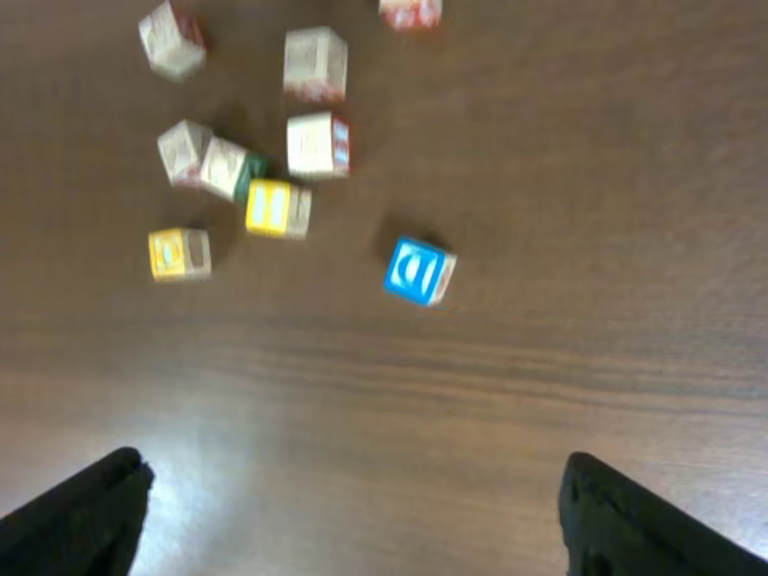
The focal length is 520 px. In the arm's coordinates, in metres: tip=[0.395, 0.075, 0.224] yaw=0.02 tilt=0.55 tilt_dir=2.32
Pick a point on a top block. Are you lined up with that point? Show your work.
Top block: pixel (314, 47)
Spot straight below the gripper: (501, 335)
Error right in the picture ≈ -0.108 m
Error up in the picture ≈ 0.174 m
Picture right, in the arm's axes = (cos(yaw), sin(yaw)) = (cos(0.02), sin(0.02)) = (1.000, 0.020)
Picture up, in the arm's axes = (-sin(yaw), cos(yaw)) = (-0.020, 1.000)
Move = error right × picture right + error up × picture up = -0.108 × (1.000, 0.020) + 0.174 × (-0.020, 1.000) = (-0.111, 0.172) m
Goal = tip + move = (0.395, 0.075) + (-0.111, 0.172) = (0.284, 0.247) m
Length of the move = √((-0.111)² + 0.172²) = 0.205 m
Lined up (within 0.02 m)? 0.205 ≥ 0.02, so no
